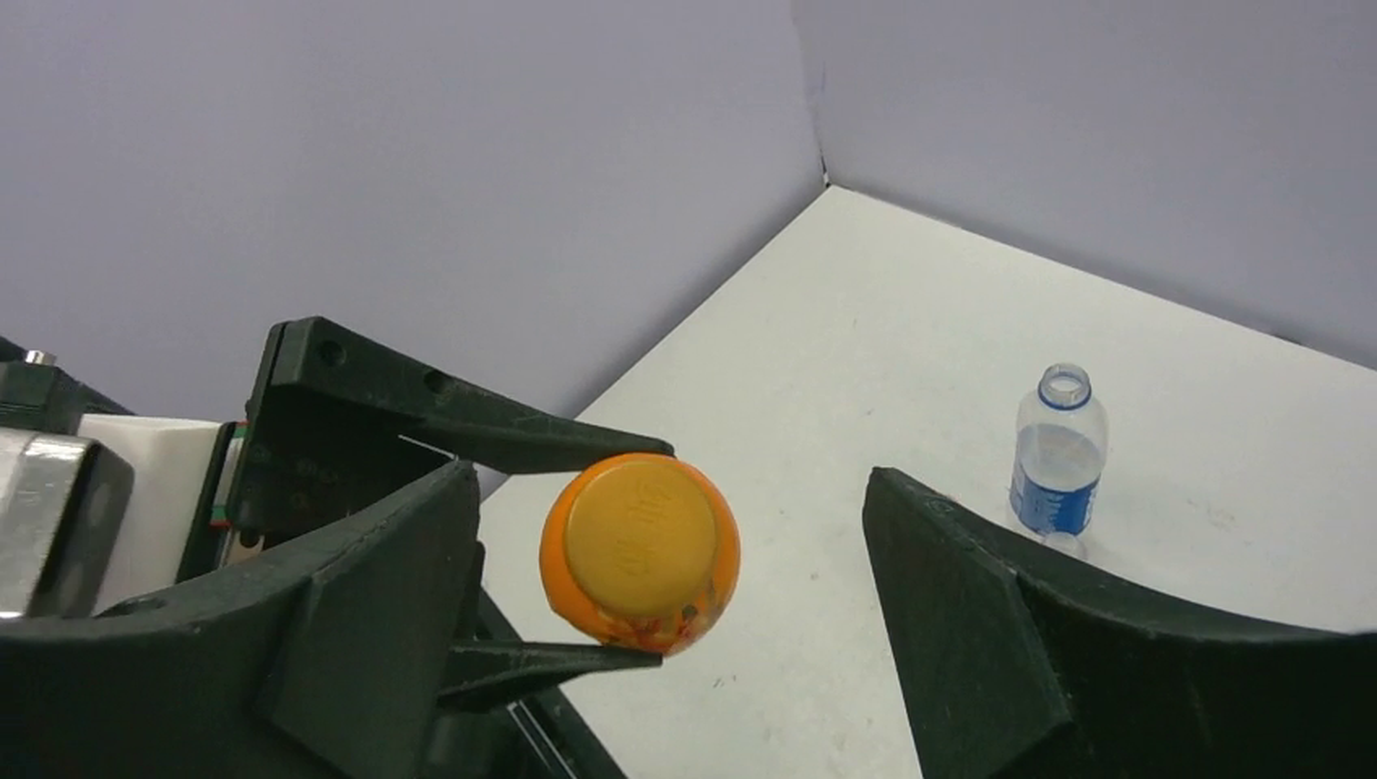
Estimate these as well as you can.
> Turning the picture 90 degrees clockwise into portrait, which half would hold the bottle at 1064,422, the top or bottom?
bottom
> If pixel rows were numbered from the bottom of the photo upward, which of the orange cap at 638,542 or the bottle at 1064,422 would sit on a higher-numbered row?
the bottle
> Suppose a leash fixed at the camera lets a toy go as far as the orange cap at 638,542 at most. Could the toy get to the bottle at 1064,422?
no
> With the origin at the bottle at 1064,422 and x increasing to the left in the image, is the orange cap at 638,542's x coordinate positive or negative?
positive
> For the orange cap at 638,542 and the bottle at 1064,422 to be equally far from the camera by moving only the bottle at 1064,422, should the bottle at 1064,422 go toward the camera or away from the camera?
toward the camera
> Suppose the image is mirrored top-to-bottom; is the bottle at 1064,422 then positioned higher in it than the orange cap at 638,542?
no
